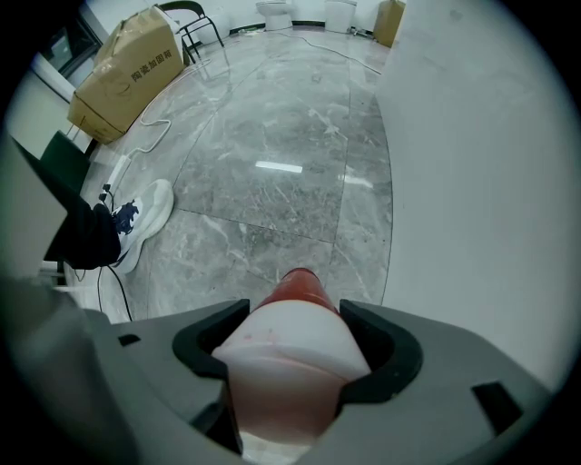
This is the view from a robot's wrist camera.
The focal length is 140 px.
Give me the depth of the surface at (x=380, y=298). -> 21.9 cm
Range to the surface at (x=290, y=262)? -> 23.7 cm
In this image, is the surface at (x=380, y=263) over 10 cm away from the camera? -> Yes
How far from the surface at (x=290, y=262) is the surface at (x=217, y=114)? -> 47.9 cm
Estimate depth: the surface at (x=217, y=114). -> 31.2 cm
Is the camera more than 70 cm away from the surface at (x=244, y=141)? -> No
